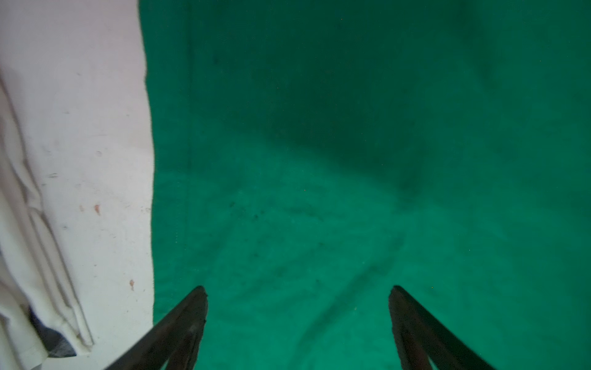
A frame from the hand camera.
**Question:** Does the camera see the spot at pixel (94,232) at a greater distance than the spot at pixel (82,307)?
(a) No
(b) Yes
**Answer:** (a) No

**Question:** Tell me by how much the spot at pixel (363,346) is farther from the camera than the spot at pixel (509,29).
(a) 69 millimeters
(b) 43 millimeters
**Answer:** (a) 69 millimeters

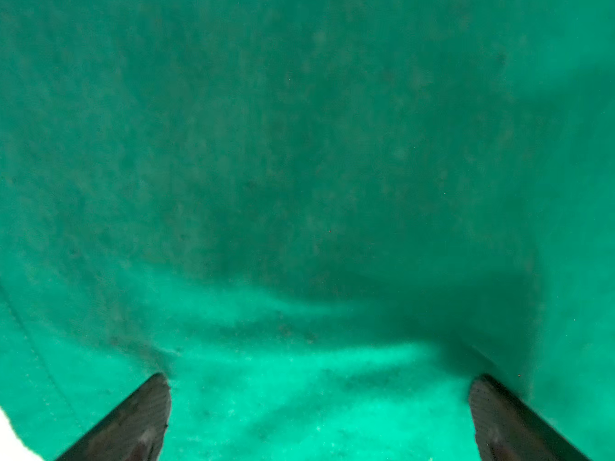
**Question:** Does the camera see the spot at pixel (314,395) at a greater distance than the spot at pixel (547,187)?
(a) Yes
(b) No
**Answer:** (a) Yes

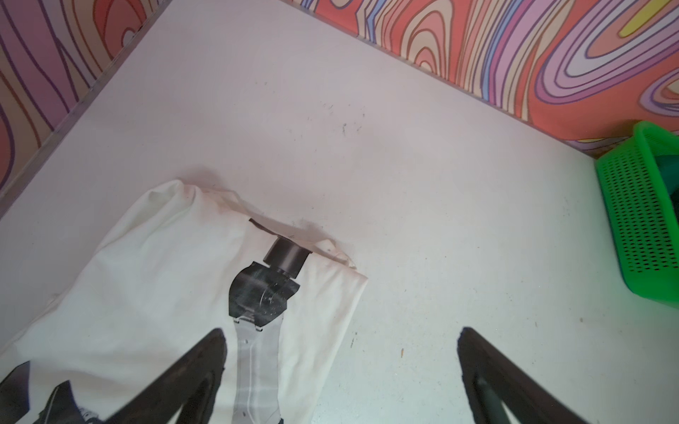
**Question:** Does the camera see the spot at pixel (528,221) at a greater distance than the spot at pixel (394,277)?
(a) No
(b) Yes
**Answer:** (b) Yes

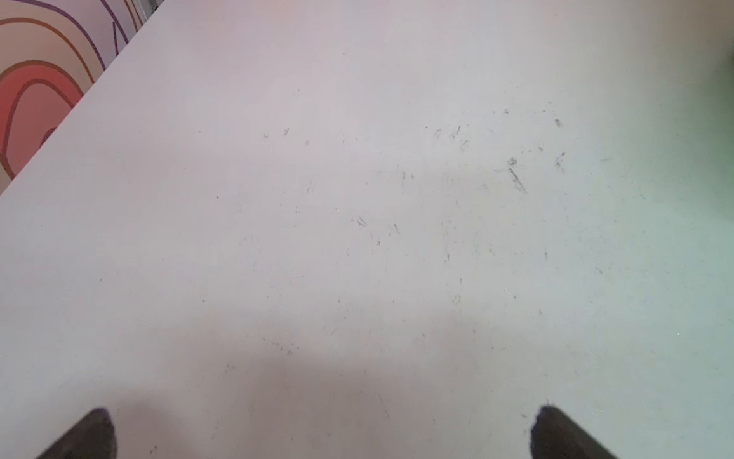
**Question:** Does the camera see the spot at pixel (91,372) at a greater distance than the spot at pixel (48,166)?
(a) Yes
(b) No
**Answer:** (b) No

